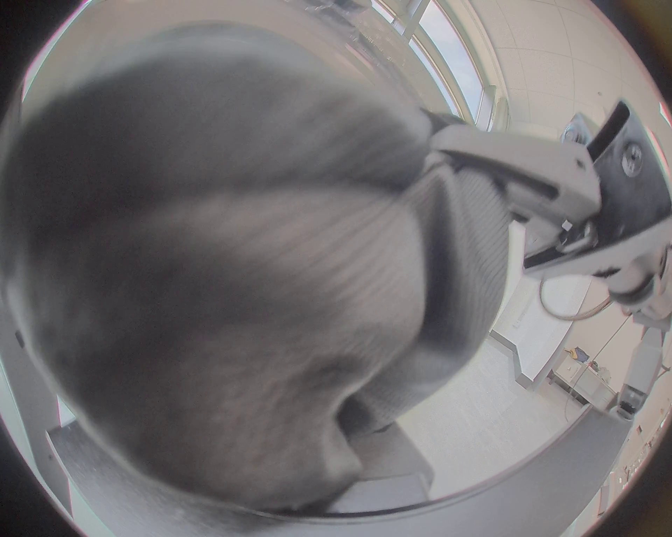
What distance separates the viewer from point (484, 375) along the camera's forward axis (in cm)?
96.1

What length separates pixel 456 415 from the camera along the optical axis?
0.586 m

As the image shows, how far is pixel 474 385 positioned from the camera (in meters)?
0.831
